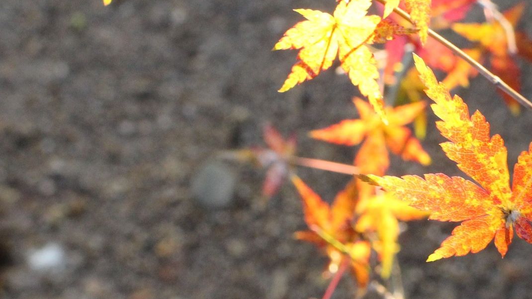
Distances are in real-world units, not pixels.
Length of the straight line joining pixel (117, 205) and pixel (211, 187)? Roughly is fine. Answer: Approx. 0.04 meters
Length of the straight line joining pixel (70, 231) and the small stone at (214, 185)? Roughly is fine. Answer: Approx. 0.07 meters
What's the depth of the small stone at (214, 185) in this frame? Roughly is fine. Answer: Approx. 0.40 meters
